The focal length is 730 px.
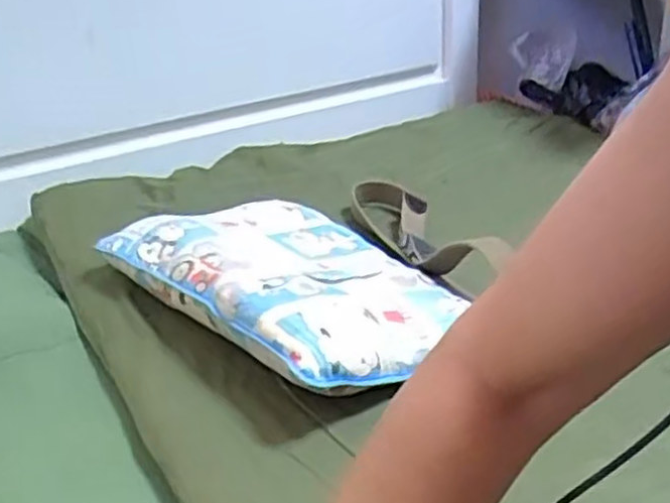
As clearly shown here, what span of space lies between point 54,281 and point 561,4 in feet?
3.65

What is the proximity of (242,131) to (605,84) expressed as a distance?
2.353 feet

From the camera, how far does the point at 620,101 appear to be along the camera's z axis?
1333 mm

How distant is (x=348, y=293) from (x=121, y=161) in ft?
2.57

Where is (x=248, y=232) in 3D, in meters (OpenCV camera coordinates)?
(-0.103, -0.022, 0.864)

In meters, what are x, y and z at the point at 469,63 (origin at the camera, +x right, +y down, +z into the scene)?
(0.288, -0.405, 1.579)

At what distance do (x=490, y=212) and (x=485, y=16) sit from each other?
23.66 inches

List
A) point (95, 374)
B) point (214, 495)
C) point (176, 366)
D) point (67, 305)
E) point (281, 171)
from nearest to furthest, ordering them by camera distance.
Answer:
point (214, 495) < point (176, 366) < point (95, 374) < point (67, 305) < point (281, 171)

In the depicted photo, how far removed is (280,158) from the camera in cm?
123.3

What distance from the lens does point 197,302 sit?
72.4cm

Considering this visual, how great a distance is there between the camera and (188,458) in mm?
615

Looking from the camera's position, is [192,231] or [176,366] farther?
[192,231]

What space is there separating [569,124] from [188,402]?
3.002 ft

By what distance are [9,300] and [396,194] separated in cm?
53.7

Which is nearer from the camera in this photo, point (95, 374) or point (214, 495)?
point (214, 495)

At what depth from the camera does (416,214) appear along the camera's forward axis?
98.5 cm

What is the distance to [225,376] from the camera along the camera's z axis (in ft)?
2.27

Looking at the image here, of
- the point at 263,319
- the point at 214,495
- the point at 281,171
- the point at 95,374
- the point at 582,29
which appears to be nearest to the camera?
the point at 214,495

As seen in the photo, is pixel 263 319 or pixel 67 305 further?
pixel 67 305

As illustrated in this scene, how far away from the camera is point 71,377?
2.594 ft

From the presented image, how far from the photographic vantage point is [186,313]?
0.76 m

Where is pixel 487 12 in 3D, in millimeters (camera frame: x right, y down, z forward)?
(319, -500, 1542)

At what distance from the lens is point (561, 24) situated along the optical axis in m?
1.51
